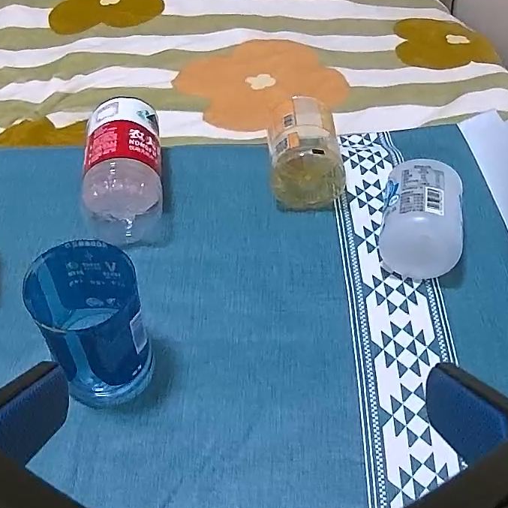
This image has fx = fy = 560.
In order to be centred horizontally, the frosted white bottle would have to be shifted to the left.
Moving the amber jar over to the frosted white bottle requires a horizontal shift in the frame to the right.
